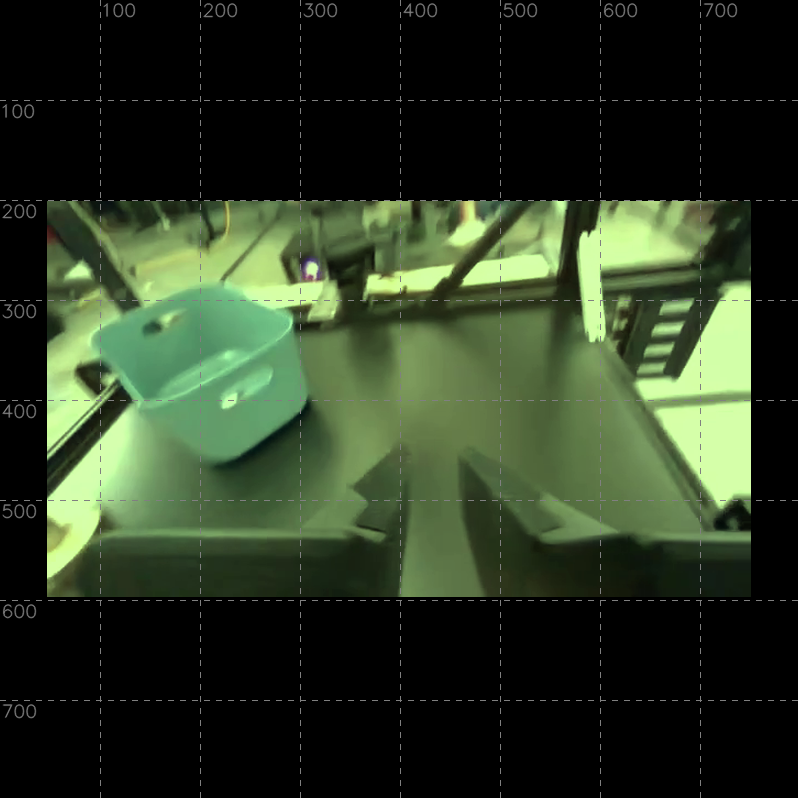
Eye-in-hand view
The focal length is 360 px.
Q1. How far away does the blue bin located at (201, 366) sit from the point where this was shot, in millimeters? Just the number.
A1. 618

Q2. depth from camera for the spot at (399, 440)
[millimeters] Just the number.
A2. 444

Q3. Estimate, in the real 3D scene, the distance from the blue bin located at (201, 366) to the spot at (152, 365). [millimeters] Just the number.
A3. 74

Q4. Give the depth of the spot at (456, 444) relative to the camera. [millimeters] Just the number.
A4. 426

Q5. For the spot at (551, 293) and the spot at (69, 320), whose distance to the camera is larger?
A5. spot at (69, 320)

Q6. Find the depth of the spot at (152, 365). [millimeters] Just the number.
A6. 562

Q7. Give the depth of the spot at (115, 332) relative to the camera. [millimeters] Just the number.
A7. 517

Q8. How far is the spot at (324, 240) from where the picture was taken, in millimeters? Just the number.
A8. 564

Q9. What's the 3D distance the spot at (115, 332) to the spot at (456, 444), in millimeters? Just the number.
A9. 517

